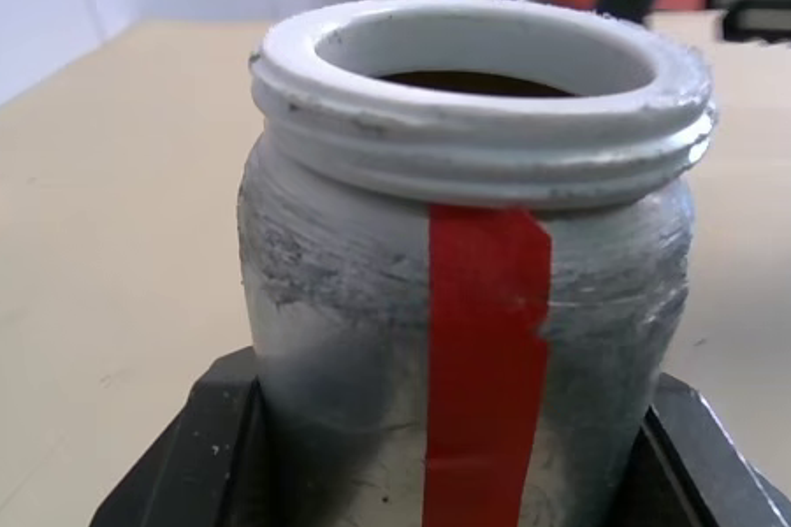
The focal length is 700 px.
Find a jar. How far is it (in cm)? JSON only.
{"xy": [466, 213], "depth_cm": 5.6}
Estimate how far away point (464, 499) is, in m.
0.07
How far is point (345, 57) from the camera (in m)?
0.07
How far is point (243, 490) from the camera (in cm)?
6.8
